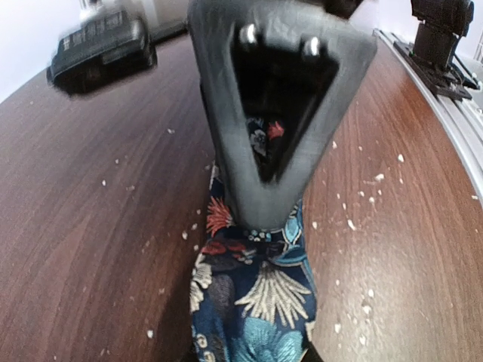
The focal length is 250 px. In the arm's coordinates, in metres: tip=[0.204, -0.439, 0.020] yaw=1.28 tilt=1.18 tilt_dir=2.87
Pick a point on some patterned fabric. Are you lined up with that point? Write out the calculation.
Patterned fabric: pixel (253, 303)
Where the gripper would land if lowered vertically: (250, 320)
Offset right in the image ~ 0.003 m
Offset up in the image ~ -0.005 m (measured parallel to the ground, though from here the point appears above the landing spot)
Image right, in the arm's axes = (cos(yaw), sin(yaw)) = (cos(1.28), sin(1.28)) = (0.287, 0.958)
Image up, in the arm's axes = (-sin(yaw), cos(yaw)) = (-0.958, 0.287)
Move = offset right * image right + offset up * image up = 0.003 * (0.287, 0.958) + (-0.005) * (-0.958, 0.287) = (0.006, 0.001) m
Goal = tip + move = (0.204, -0.439) + (0.006, 0.001) = (0.210, -0.438) m
Length of the move = sqrt(0.006**2 + 0.001**2) = 0.006 m
Lined up (within 0.02 m)? 0.006 < 0.02, so yes
